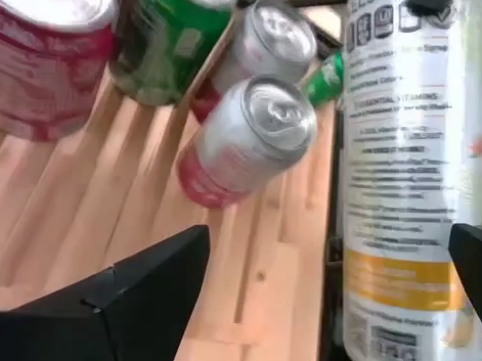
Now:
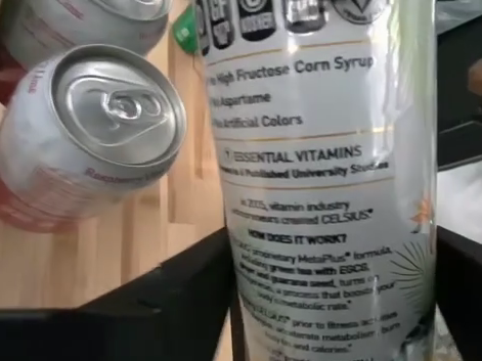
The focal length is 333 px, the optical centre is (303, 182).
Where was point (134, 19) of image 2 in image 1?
[290, 61]
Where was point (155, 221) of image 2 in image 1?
[274, 222]
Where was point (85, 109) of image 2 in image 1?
[258, 110]
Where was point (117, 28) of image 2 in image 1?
[280, 66]
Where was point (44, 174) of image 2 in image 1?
[227, 150]
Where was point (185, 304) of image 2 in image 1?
on the gripper
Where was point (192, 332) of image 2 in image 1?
on the gripper
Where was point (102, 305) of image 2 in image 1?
on the gripper
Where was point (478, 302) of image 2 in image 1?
on the gripper
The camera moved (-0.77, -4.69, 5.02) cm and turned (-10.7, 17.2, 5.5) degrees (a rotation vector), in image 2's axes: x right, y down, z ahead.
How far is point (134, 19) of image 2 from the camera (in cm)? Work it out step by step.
In image 1: (290, 61)
Lens distortion: small
Corrected for the turn = (290, 61) rotated by (10.7, -17.2, -5.5) degrees = (162, -20)
Shift in y = -20 - 19 = -39 px
Pixels from centre = -20 - 182 = -202 px
Depth = (focal length * move down - pixels from centre * move ahead) / shift = (333 * (-4.69) - (-202) * 5.02) / (-39) = (-1561.77 - (-1014.04)) / (-39) = -547.73 / (-39) = 14.0 cm
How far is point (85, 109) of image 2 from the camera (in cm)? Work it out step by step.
In image 1: (258, 110)
Lens distortion: small
Corrected for the turn = (258, 110) rotated by (10.7, -17.2, -5.5) degrees = (130, 41)
Shift in y = 41 - 109 = -68 px
Pixels from centre = 41 - 182 = -141 px
Depth = (focal length * move down - pixels from centre * move ahead) / shift = (333 * (-4.69) - (-141) * 5.02) / (-68) = (-1561.77 - (-707.82)) / (-68) = -853.95 / (-68) = 12.6 cm
